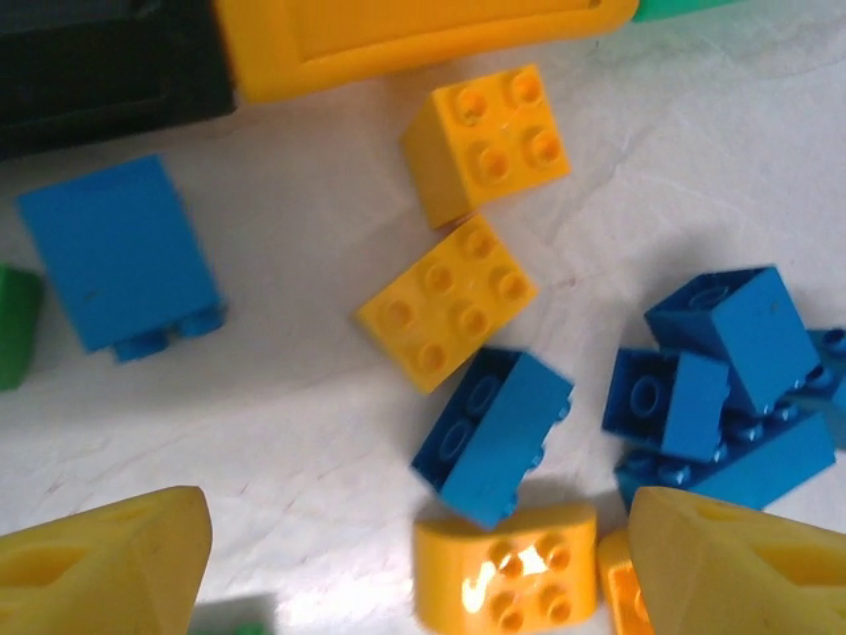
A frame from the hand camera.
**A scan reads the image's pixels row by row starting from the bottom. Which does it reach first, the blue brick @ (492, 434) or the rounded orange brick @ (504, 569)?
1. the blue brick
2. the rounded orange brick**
2.

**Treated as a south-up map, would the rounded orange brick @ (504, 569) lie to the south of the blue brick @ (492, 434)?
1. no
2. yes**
1.

